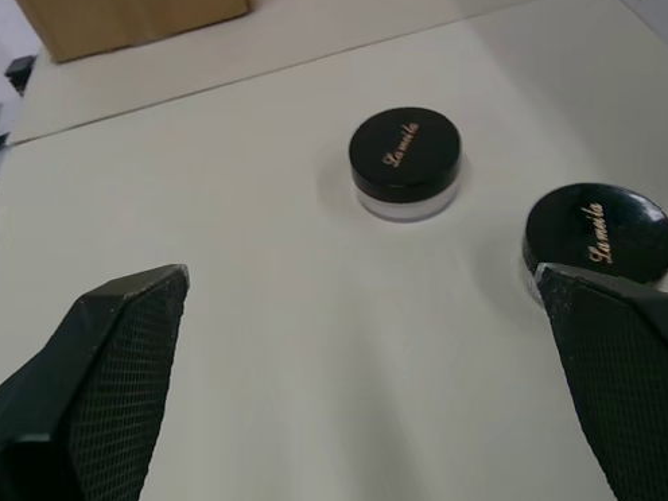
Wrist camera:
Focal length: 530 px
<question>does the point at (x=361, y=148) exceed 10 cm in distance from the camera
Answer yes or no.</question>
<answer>yes</answer>
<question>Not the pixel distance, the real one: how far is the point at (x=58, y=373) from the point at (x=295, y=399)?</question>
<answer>about 15 cm</answer>
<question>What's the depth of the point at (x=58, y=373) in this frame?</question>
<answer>about 6 cm</answer>
